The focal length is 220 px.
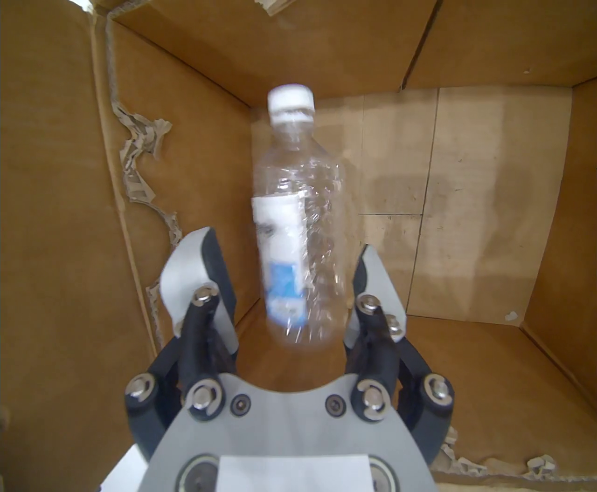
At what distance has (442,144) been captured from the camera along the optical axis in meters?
0.194

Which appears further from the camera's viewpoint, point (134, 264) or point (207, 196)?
point (207, 196)

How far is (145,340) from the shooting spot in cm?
12.6

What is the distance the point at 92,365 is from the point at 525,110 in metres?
0.347

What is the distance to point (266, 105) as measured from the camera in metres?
0.222

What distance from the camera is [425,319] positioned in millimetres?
233

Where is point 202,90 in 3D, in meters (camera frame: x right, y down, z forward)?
(-0.065, -0.116, 0.159)

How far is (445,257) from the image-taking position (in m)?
0.218

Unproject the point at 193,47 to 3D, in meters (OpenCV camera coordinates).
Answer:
(-0.058, -0.118, 0.124)

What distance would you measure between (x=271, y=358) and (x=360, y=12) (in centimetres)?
23.4

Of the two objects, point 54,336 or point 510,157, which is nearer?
point 54,336

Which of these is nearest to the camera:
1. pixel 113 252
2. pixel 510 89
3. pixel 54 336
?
pixel 54 336

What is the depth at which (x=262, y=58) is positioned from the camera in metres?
0.140

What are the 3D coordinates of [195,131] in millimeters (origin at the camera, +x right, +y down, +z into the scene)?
(-69, -83, 156)

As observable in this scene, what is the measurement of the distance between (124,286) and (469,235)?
0.906 ft

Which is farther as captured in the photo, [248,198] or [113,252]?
[248,198]

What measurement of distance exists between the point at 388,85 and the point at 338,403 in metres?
0.226

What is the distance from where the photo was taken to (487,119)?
17.9 centimetres

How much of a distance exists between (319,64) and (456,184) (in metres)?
0.158

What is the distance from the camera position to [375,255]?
0.379 feet

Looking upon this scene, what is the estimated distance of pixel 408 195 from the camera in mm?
213

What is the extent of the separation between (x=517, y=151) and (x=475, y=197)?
0.050 meters

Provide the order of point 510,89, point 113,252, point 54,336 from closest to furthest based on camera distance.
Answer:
point 54,336, point 113,252, point 510,89
